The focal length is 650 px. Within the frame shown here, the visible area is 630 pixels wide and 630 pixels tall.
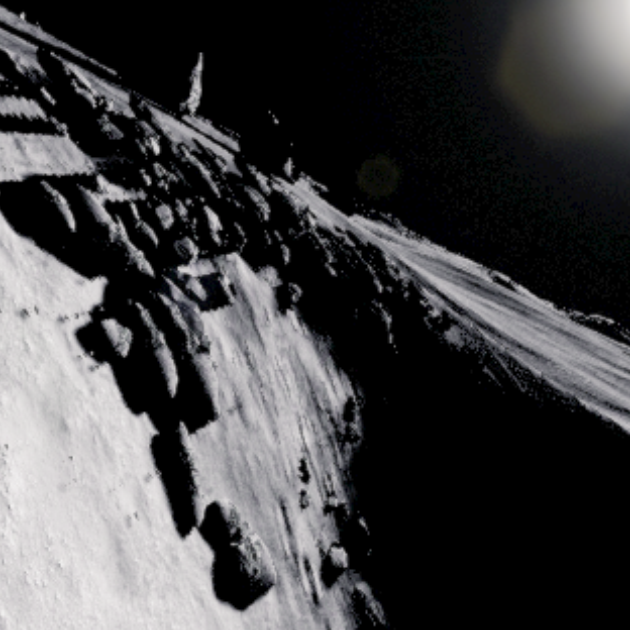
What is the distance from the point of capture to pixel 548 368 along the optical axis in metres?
79.5

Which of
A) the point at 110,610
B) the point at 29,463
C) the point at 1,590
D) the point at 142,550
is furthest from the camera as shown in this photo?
the point at 142,550

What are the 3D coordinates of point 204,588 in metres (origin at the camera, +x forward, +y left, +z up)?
(12.16, 1.98, -4.71)

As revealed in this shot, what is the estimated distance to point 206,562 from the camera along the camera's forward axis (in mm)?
12655

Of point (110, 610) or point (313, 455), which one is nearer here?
point (110, 610)

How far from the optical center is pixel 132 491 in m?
10.9

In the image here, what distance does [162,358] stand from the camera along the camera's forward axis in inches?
508

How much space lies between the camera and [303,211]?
1090 inches

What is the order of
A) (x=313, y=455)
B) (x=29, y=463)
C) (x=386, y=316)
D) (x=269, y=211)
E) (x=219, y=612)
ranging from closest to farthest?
(x=29, y=463), (x=219, y=612), (x=313, y=455), (x=269, y=211), (x=386, y=316)

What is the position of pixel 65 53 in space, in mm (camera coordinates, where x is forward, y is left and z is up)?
(50620, 20878, 21868)

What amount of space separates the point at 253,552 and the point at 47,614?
6331 millimetres

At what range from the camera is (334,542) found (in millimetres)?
18805

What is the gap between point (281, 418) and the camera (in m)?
18.6

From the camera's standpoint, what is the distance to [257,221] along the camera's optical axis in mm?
23303

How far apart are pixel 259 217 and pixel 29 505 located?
1616 centimetres

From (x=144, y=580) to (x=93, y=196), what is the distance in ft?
23.7

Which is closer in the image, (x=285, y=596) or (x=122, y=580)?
(x=122, y=580)

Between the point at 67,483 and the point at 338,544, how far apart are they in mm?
11107

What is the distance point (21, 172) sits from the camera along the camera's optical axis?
12039 mm

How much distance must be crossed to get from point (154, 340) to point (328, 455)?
9610mm

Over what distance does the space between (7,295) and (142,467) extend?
3850 millimetres

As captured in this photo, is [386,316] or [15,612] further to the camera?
[386,316]

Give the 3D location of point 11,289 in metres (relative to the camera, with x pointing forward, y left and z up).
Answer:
(9.61, 4.59, 0.43)
